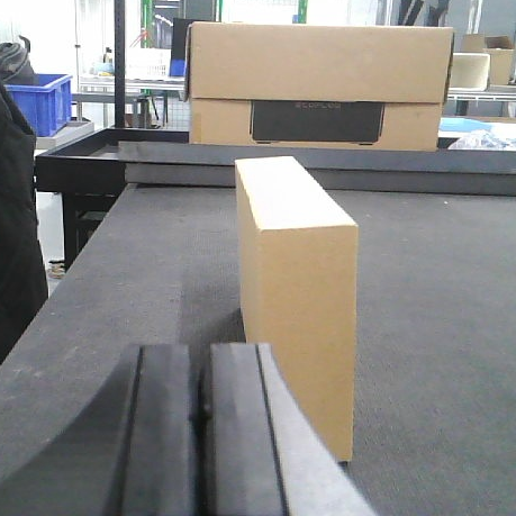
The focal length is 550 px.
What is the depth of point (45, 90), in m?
1.661
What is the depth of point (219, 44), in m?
0.993
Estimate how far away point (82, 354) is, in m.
0.471
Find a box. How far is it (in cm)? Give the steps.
Position in the image: (284, 86)
Opposite edges: (187, 83), (445, 89)
Apparent size = sqrt((445 - 187)^2 + (89 - 83)^2) = 258 px
Physical size: about 46.9 cm
Depth = focal length * physical size / apparent size = 550 * 46.9 / 258 = 100.0 cm
